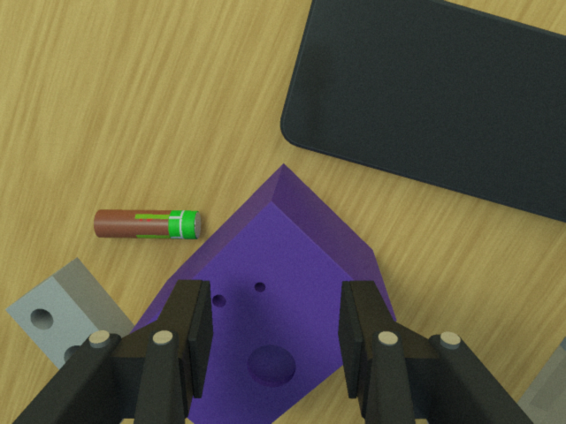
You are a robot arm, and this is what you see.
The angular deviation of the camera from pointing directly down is 17°.
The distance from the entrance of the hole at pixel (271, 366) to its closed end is 0.3 cm.
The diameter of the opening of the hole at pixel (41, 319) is 1.2 cm.
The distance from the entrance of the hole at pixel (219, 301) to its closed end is 0.6 cm.
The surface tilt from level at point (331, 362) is 0°.
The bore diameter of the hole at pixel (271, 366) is 1.9 cm.
